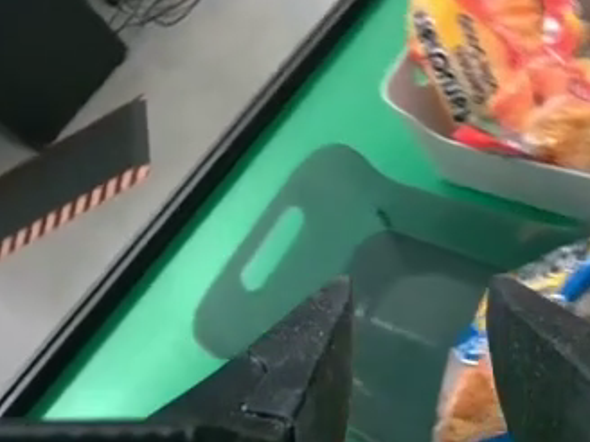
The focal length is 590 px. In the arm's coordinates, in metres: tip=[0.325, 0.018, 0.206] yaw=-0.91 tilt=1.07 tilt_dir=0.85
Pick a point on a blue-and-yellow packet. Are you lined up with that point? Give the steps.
Blue-and-yellow packet: pixel (473, 406)
Where the gripper would land if lowered vertically: below the picture
Error right in the picture: about -0.019 m
Error up in the picture: about 0.038 m
Picture right, in the arm's axes = (cos(yaw), sin(yaw)) = (cos(-0.91), sin(-0.91)) = (0.614, -0.790)
Picture up, in the arm's axes = (-sin(yaw), cos(yaw)) = (0.790, 0.614)
Move = error right * picture right + error up * picture up = -0.019 * (0.614, -0.790) + 0.038 * (0.790, 0.614) = (0.018, 0.038) m
Goal = tip + move = (0.325, 0.018) + (0.018, 0.038) = (0.343, 0.056) m
Length of the move = sqrt(0.018^2 + 0.038^2) = 0.042 m
Lined up (within 0.02 m)? 0.042 >= 0.02, so no
